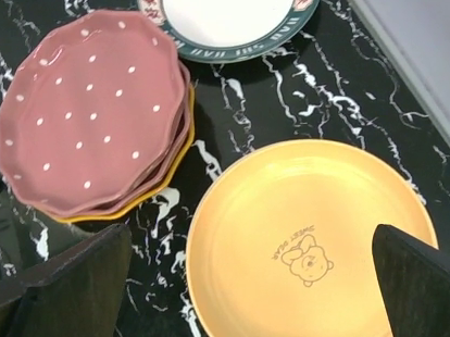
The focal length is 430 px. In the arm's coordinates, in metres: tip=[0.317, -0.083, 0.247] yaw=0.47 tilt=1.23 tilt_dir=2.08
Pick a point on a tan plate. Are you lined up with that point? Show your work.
Tan plate: pixel (280, 274)
Going straight down, the gripper lands at: (285, 296)
Gap right in the picture ~ -0.002 m
Gap up in the picture ~ 0.018 m
Picture right, in the arm's axes = (cos(yaw), sin(yaw)) = (cos(0.47), sin(0.47)) = (0.892, 0.453)
Picture up, in the arm's axes = (-sin(yaw), cos(yaw)) = (-0.453, 0.892)
Move = gap right * picture right + gap up * picture up = -0.002 * (0.892, 0.453) + 0.018 * (-0.453, 0.892) = (-0.010, 0.015) m
Goal = tip + move = (0.317, -0.083) + (-0.010, 0.015) = (0.307, -0.068) m
Length of the move = sqrt((-0.010)**2 + 0.015**2) = 0.018 m
Lined up (within 0.02 m)? 0.018 < 0.02, so yes
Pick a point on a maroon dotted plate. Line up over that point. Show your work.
Maroon dotted plate: pixel (90, 111)
Going straight down, the gripper lands at: (285, 296)
Gap right in the picture ~ -0.169 m
Gap up in the picture ~ 0.163 m
Picture right, in the arm's axes = (cos(yaw), sin(yaw)) = (cos(0.47), sin(0.47)) = (0.892, 0.453)
Picture up, in the arm's axes = (-sin(yaw), cos(yaw)) = (-0.453, 0.892)
Move = gap right * picture right + gap up * picture up = -0.169 * (0.892, 0.453) + 0.163 * (-0.453, 0.892) = (-0.225, 0.069) m
Goal = tip + move = (0.317, -0.083) + (-0.225, 0.069) = (0.092, -0.014) m
Length of the move = sqrt((-0.225)**2 + 0.069**2) = 0.235 m
Lined up before moving (within 0.02 m)? 0.235 >= 0.02, so no
